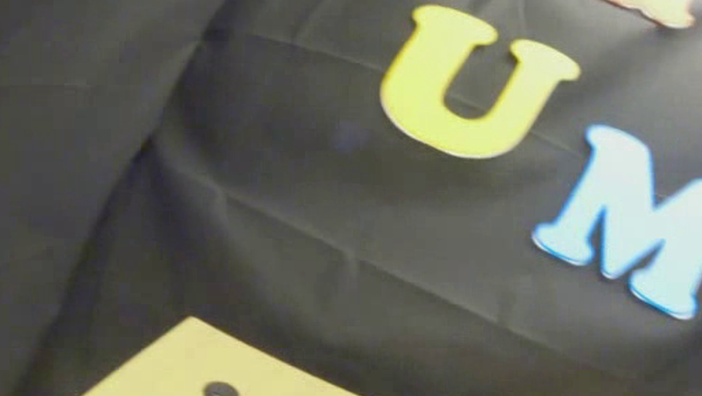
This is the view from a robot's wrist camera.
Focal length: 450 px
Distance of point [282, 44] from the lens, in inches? roughly 38.8 in
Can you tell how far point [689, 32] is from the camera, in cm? roughly 76.8 cm
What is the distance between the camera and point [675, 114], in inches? roughly 30.3 in
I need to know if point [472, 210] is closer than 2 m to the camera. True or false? true
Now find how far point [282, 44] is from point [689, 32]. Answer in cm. roughly 95.2 cm
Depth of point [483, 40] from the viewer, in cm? roughly 87.8 cm
